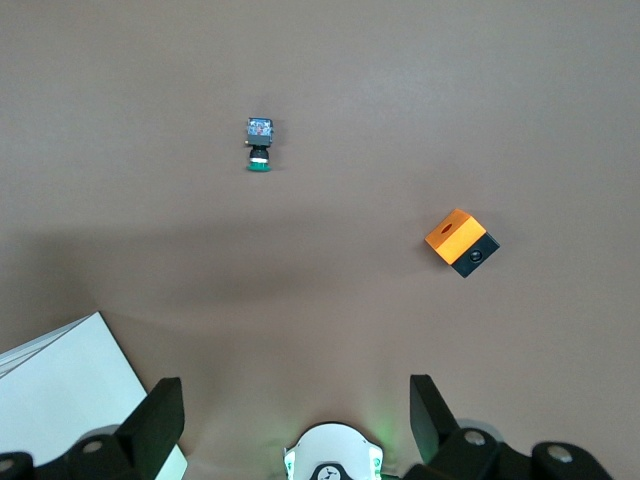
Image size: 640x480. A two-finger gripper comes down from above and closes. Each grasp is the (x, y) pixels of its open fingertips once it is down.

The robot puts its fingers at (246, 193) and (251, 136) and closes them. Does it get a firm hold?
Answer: No

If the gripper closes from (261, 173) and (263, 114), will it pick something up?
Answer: Yes

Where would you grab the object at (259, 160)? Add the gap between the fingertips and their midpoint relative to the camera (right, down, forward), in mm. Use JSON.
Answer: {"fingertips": [[244, 143], [278, 145]], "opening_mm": 54, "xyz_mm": [-96, -153, 608]}

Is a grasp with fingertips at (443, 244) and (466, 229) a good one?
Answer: No

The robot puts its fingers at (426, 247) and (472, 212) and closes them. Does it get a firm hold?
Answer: Yes

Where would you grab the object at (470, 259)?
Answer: [[438, 260], [485, 225]]

